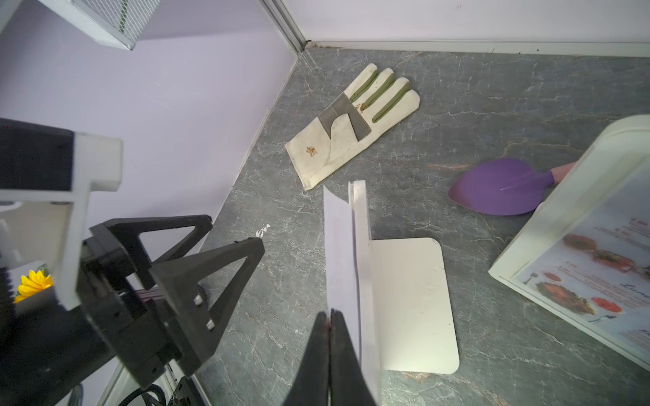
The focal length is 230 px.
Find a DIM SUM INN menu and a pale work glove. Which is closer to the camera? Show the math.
DIM SUM INN menu: at (590, 274), depth ≈ 17.2 cm
Pale work glove: at (377, 99), depth ≈ 41.3 cm
Comparison: 17.2 < 41.3
Closer to the camera: DIM SUM INN menu
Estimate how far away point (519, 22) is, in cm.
31.2
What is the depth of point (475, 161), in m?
0.318
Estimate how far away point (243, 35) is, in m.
0.505
